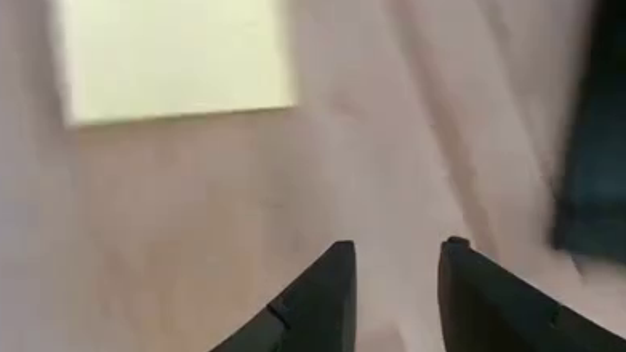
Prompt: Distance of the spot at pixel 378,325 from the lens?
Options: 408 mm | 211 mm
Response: 211 mm

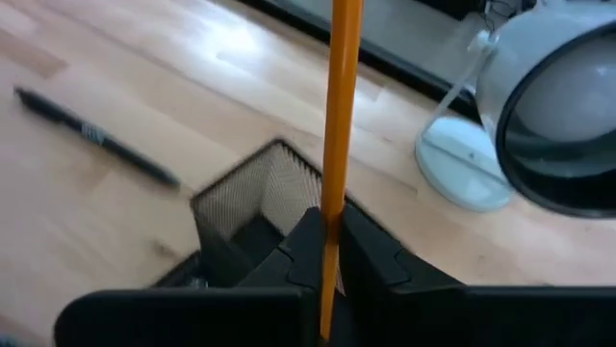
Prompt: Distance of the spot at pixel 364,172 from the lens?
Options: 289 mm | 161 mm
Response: 289 mm

